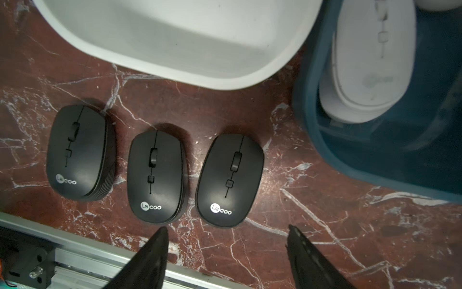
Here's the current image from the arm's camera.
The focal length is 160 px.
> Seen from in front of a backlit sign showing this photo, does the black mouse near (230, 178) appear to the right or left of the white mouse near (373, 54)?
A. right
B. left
B
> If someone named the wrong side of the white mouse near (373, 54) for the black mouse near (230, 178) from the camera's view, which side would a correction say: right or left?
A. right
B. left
B
